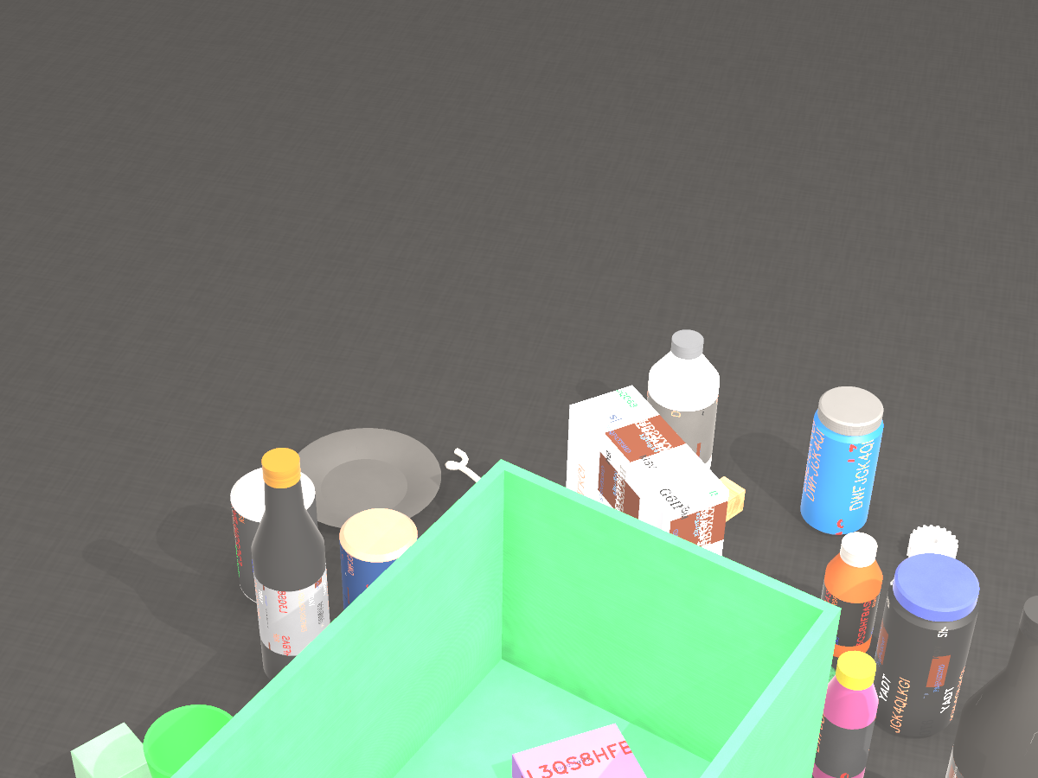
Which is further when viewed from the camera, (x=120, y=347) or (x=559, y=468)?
(x=120, y=347)

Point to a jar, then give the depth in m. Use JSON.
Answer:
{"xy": [842, 460], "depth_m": 1.659}

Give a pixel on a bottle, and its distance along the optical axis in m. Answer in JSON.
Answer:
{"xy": [687, 392], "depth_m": 1.714}

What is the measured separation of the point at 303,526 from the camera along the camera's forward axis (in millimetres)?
1470

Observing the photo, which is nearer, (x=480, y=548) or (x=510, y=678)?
(x=480, y=548)

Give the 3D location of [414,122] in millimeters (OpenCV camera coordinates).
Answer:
(-133, -340, 2321)

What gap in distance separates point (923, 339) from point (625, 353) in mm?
325

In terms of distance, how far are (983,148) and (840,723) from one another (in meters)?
1.080

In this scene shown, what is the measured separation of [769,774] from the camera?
132.9 centimetres

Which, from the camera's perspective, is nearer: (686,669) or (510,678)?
(686,669)

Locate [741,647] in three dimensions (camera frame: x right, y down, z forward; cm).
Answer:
(17.2, 19.9, 140.4)

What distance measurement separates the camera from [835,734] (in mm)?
1444

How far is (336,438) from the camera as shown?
1800 millimetres

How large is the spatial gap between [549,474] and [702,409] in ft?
0.552

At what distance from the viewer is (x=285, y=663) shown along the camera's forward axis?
154.2 centimetres

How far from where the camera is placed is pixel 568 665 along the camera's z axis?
1537 mm

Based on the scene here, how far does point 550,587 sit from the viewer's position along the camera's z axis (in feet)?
4.910

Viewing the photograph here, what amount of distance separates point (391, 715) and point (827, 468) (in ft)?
1.598

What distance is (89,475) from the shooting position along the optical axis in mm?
1773
